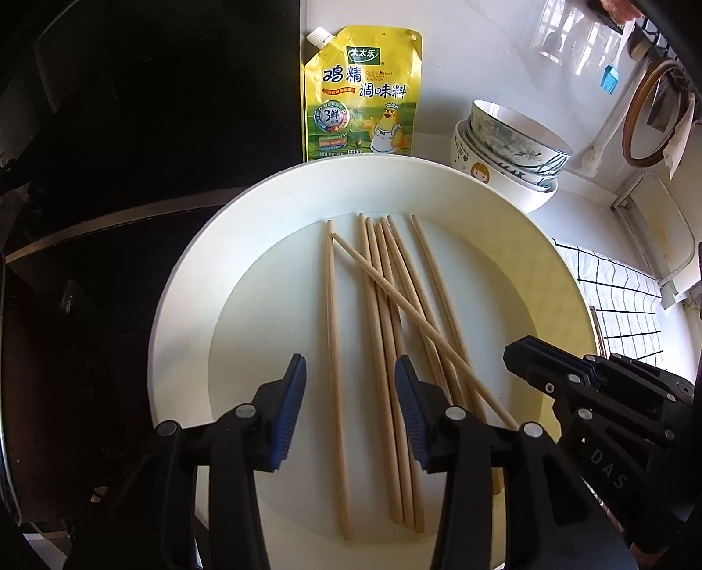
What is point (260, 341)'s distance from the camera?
17.5 centimetres

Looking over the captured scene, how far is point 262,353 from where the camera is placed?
171 millimetres

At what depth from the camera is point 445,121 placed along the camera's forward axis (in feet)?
0.90

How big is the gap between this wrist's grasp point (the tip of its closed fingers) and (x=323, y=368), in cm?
4.6

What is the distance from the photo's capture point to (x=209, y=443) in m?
0.07

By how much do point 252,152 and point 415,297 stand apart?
0.648 feet

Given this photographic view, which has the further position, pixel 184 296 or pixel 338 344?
pixel 338 344

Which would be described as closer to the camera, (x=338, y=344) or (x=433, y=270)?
(x=338, y=344)

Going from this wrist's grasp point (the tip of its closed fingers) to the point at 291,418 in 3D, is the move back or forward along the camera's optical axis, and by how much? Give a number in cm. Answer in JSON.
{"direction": "back", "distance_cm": 3.9}

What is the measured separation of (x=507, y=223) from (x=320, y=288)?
16.2cm

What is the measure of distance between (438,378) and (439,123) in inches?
11.71

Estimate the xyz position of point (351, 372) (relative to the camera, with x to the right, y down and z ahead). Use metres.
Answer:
(0.000, 0.051, 0.171)

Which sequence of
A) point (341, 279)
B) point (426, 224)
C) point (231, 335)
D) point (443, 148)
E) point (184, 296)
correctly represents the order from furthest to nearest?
point (443, 148), point (426, 224), point (341, 279), point (231, 335), point (184, 296)

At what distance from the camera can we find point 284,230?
0.21 meters

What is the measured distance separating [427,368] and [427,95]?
0.29m

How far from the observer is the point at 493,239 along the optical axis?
8.25 inches

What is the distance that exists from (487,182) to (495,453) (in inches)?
9.62

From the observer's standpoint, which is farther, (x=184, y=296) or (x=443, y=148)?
(x=443, y=148)

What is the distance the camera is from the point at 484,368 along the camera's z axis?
7.03 inches

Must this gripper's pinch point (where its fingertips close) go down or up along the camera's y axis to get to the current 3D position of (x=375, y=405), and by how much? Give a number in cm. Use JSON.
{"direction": "down", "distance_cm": 3.7}

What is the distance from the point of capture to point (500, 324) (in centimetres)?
19.6

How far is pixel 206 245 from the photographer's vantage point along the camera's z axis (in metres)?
0.15

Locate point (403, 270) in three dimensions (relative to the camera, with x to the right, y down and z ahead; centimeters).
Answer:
(4.1, -1.8, 20.3)

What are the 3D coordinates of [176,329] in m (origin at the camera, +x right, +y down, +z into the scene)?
(-0.100, 0.020, 0.129)

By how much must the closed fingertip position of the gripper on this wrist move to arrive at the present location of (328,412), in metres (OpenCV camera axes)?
(-0.014, 0.040, 0.028)

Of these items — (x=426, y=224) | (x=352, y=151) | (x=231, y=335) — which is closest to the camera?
(x=231, y=335)

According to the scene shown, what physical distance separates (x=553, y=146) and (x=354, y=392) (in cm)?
32.7
